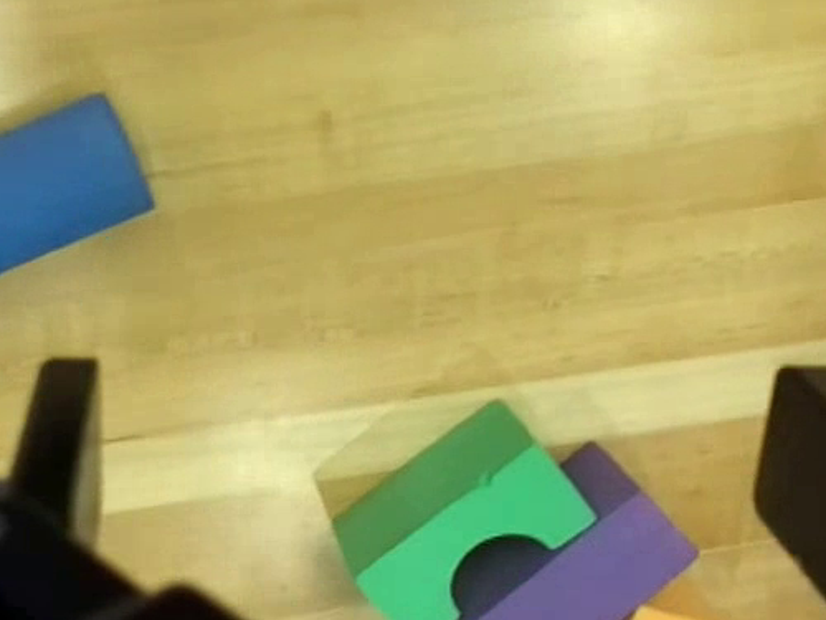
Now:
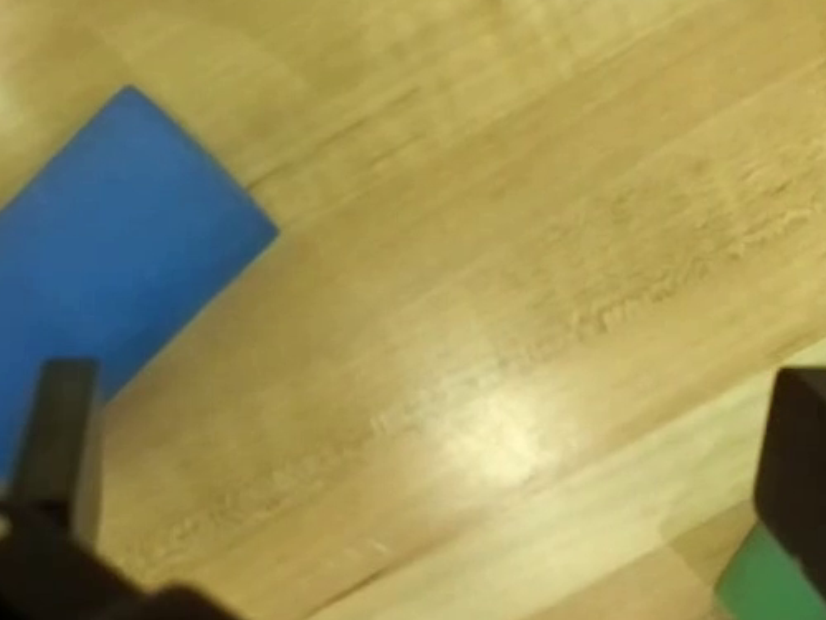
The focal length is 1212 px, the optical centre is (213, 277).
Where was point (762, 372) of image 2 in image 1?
[407, 399]
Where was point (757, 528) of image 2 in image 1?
[366, 491]
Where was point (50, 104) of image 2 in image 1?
[51, 84]
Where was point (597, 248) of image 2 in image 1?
[334, 290]
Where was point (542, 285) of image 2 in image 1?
[295, 299]
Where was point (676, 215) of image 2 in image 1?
[386, 289]
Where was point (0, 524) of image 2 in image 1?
on the gripper
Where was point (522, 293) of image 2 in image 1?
[281, 299]
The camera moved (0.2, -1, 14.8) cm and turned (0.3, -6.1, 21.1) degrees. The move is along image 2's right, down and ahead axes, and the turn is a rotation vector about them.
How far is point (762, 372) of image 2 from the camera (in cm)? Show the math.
Match in image 1: (407, 399)
Lens distortion: small
Corrected for the turn = (407, 399) rotated by (-0.3, 6.1, -21.1) degrees = (573, 304)
Parallax in x = 573 - 762 = -189 px
Pixels from centre = 573 - 213 = 360 px
Depth = (focal length * move right - pixels from centre * move ahead) / parallax = (1212 * 0.2 - 360 * 14.8) / (-189) = (242.4 - 5328) / (-189) = -5085.6 / (-189) = 26.9 cm
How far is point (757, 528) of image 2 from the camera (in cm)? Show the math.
Match in image 1: (366, 491)
Lens distortion: small
Corrected for the turn = (366, 491) rotated by (-0.3, 6.1, -21.1) degrees = (567, 407)
Parallax in x = 567 - 757 = -190 px
Pixels from centre = 567 - 213 = 354 px
Depth = (focal length * move right - pixels from centre * move ahead) / parallax = (1212 * 0.2 - 354 * 14.8) / (-190) = (242.4 - 5239.2) / (-190) = -4996.8 / (-190) = 26.3 cm
